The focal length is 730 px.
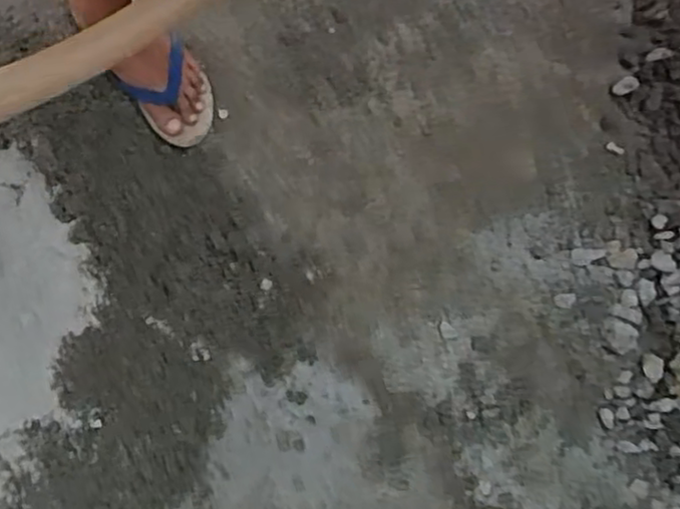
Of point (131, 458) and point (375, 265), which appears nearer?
point (131, 458)

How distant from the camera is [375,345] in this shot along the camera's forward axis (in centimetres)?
96.0

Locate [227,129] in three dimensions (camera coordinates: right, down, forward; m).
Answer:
(-0.153, -0.167, 0.958)

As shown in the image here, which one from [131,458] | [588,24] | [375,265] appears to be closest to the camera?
[131,458]

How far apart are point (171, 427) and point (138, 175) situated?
0.31 m

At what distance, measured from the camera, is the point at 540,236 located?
1020 mm

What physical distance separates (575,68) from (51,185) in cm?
73.3

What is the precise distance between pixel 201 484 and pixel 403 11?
69.1 centimetres

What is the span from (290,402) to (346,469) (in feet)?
0.34

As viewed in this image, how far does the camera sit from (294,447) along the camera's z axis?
3.010 ft

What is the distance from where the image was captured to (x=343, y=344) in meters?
0.95

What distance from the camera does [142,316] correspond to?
2.751ft

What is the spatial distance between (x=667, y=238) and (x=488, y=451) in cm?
36.2

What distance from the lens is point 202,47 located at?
979mm

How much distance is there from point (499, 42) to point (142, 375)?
0.66 m

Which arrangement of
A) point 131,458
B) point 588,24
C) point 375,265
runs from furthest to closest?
point 588,24, point 375,265, point 131,458

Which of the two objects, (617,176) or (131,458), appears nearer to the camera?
(131,458)

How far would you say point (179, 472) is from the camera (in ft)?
2.90

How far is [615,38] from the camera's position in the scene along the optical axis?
1099mm

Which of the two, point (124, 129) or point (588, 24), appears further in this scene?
point (588, 24)

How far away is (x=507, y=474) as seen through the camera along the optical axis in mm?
961

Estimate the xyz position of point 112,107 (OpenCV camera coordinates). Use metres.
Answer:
(-0.297, -0.191, 0.909)

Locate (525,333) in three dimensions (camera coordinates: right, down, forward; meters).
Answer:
(0.226, 0.098, 0.986)
